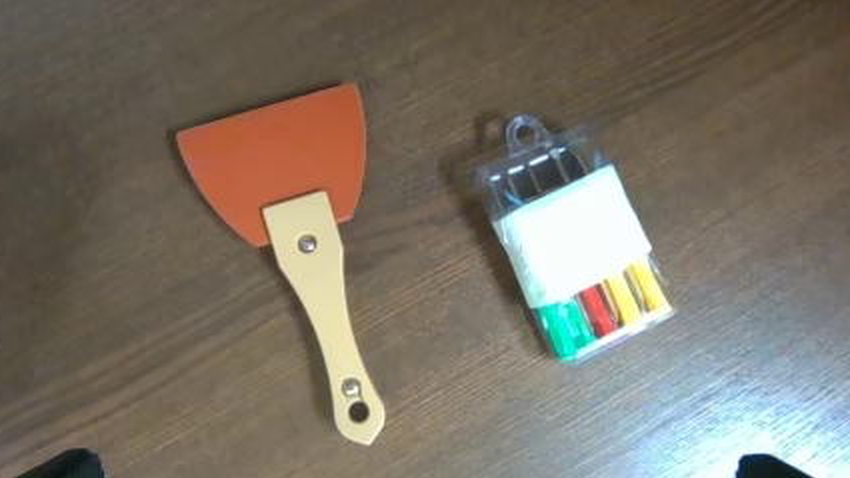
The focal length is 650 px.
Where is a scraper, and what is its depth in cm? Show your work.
Pixel: (273, 159)
Edge pixels: (265, 108), (361, 443)
Size in the image = sqrt((361 - 265)**2 + (443 - 108)**2) = 348 px
Real size ~ 18.0 cm
Depth = focal length * real size / size in the image = 650 * 18.0 / 348 = 33.6 cm
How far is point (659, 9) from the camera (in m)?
0.383
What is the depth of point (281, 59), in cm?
36.5
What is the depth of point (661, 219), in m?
0.363
